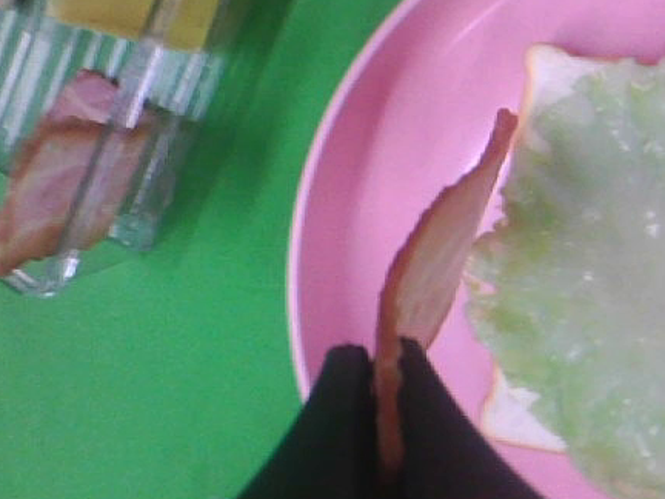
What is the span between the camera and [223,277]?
271 millimetres

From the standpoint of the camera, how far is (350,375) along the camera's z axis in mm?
106

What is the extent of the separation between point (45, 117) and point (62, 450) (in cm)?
12.8

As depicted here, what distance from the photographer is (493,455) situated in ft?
0.283

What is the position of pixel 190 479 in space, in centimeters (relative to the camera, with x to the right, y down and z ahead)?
(-5.0, 8.1, 28.3)

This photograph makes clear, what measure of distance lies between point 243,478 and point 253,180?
10.2 centimetres

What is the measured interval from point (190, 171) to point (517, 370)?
0.442ft

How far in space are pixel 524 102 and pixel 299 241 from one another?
0.072m

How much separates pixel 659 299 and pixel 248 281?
0.441ft

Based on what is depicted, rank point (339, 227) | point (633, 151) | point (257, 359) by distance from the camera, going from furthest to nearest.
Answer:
point (257, 359), point (339, 227), point (633, 151)

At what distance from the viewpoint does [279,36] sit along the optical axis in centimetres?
25.6

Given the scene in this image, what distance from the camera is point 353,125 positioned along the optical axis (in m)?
0.217

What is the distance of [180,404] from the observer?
0.283 metres

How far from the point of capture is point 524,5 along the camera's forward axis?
209 mm

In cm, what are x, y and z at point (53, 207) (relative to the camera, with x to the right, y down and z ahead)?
(-7.7, -1.2, 21.5)

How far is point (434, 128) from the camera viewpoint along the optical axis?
22.4cm

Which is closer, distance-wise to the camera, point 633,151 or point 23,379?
point 633,151

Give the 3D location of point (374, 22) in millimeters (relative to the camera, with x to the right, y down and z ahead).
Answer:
(13, -72, 241)

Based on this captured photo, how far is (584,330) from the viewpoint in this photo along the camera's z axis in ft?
0.652

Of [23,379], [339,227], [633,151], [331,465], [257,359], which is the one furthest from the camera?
[23,379]

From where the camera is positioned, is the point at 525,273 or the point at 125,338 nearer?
the point at 525,273

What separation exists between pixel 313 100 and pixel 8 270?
0.106m

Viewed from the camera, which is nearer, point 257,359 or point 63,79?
point 257,359
